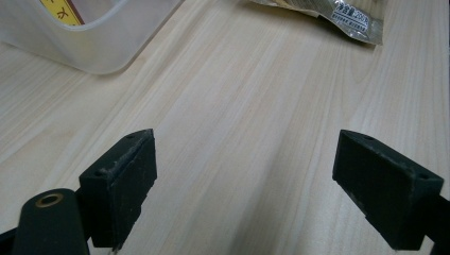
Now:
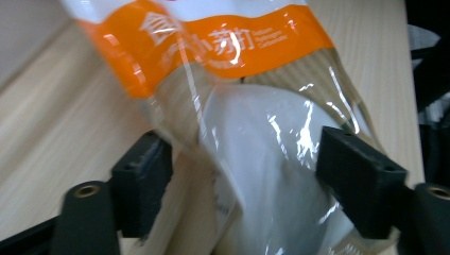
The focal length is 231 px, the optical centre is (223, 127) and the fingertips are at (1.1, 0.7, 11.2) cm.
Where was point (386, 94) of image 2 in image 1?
[417, 37]
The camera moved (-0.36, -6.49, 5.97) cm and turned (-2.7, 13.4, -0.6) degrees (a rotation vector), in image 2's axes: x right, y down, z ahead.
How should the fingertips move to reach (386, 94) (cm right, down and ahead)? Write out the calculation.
Match in image 1: (417, 37)
Lens distortion: small
With the camera's turn undone = (417, 37) rotated by (2.7, -13.4, 0.6) degrees = (342, 40)
Disparity in y = 40 - 94 = -54 px
Pixels from centre = 40 - 127 = -87 px
Depth = (focal length · move down - pixels from centre · move ahead) / disparity = (231 · (-6.49) - (-87) · 5.97) / (-54) = (-1499.19 - (-519.39)) / (-54) = -979.8 / (-54) = 18.1 cm
Right of the camera ≈ 12.9 cm
Down from the camera ≈ -2.6 cm
From the fingertips = (right, down, depth) - fingertips = (12.9, -2.6, 18.1) - (1.1, 0.7, 11.2) = (11.8, -3.3, 6.9) cm
Between the fingers? no
